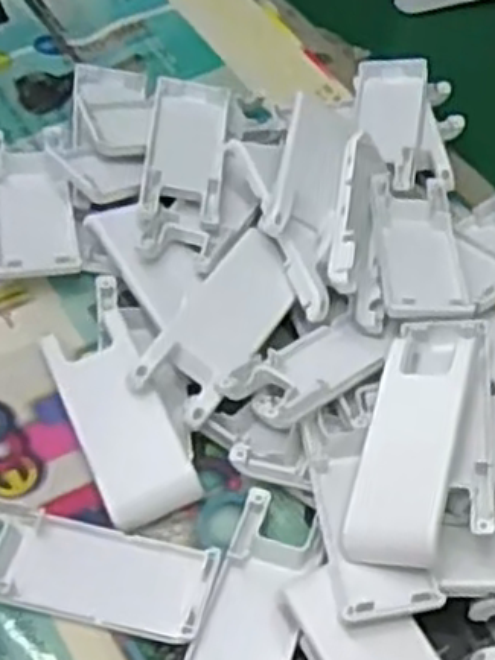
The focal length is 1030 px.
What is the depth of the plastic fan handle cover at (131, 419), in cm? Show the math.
Edge pixels: (97, 277), (189, 505)
Real span ≈ 10.9 cm
Span in the image = √((189 − 97)² + (505 − 277)²) = 246 px
Depth = focal length × real span ÷ span in the image = 1030 × 10.9 ÷ 246 = 45.6 cm
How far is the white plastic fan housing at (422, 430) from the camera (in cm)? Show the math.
Edge pixels: (439, 320), (385, 566)
Real span ≈ 10.4 cm
Span in the image = √((439 − 385)² + (566 − 320)²) = 252 px
Depth = focal length × real span ÷ span in the image = 1030 × 10.4 ÷ 252 = 42.5 cm
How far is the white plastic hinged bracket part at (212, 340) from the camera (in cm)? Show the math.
Edge pixels: (255, 227), (137, 385)
Real span ≈ 8.9 cm
Span in the image = √((255 − 137)² + (385 − 227)²) = 197 px
Depth = focal length × real span ÷ span in the image = 1030 × 8.9 ÷ 197 = 46.5 cm
